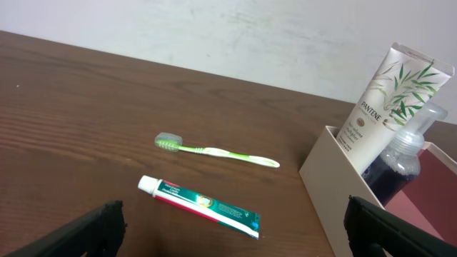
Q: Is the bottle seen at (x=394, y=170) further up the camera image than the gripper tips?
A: Yes.
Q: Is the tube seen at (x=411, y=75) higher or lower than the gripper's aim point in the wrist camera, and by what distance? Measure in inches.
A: 0.9 in up.
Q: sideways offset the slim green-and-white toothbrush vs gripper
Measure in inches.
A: 3.5 in to the left.
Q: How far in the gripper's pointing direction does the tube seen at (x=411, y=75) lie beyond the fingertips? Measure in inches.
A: Approx. 5.9 in.
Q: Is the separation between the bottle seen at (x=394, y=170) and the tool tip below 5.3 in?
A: No.
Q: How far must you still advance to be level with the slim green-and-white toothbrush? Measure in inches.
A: Approx. 8.7 in.
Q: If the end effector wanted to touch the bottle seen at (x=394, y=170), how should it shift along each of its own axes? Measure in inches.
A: 7.2 in to the right, 3.2 in down, 5.5 in forward.
